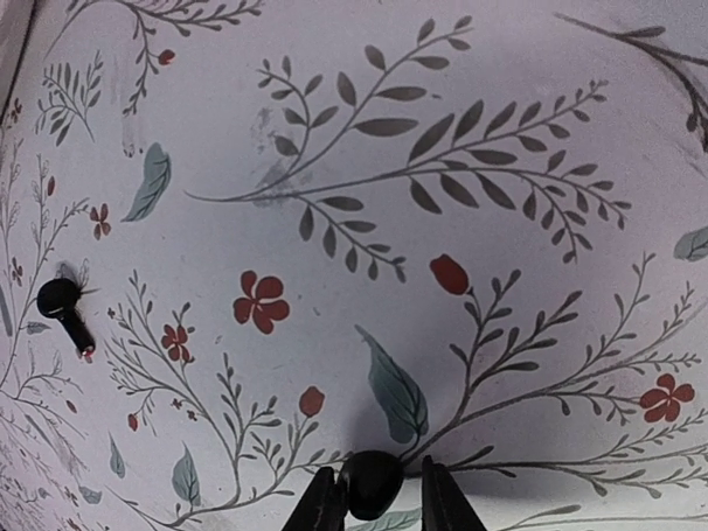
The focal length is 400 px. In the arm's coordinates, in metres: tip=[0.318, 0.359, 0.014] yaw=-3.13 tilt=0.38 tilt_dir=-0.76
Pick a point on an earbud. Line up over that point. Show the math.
Earbud: at (59, 297)
Going straight down, the gripper lands at: (380, 481)
Gap right in the picture ~ -0.117 m
Gap up in the picture ~ 0.044 m
Picture right, in the arm's axes = (cos(yaw), sin(yaw)) = (cos(-3.13), sin(-3.13)) = (-1.000, -0.012)
Picture up, in the arm's axes = (-sin(yaw), cos(yaw)) = (0.012, -1.000)
Move = gap right * picture right + gap up * picture up = -0.117 * (-1.000, -0.012) + 0.044 * (0.012, -1.000) = (0.118, -0.043) m
New position = tip + move = (0.318, 0.359) + (0.118, -0.043) = (0.436, 0.316) m
Length of the move = sqrt(0.118**2 + (-0.043)**2) = 0.126 m
Lined up already (within 0.02 m)? 0.126 >= 0.02, so no
